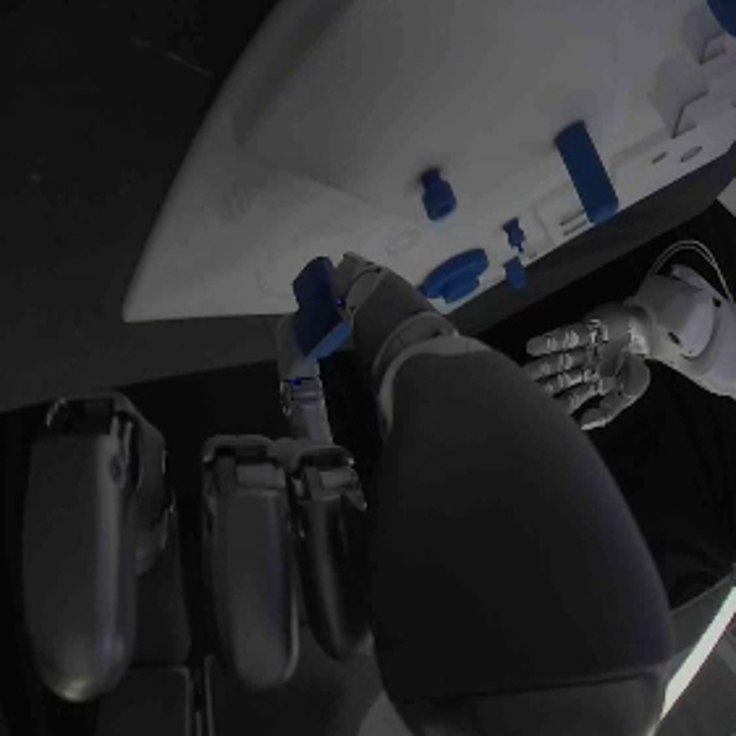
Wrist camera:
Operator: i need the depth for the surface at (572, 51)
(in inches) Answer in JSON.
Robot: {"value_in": 3.5}
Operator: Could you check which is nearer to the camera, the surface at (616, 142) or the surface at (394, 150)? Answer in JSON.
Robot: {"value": "surface at (394, 150)"}
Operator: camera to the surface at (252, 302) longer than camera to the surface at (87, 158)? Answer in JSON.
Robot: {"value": true}
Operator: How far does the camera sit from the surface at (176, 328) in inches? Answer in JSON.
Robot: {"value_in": 8.0}
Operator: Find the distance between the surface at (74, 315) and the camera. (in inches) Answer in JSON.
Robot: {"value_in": 5.3}
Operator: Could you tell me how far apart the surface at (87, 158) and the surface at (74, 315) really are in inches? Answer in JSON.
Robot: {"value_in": 3.3}
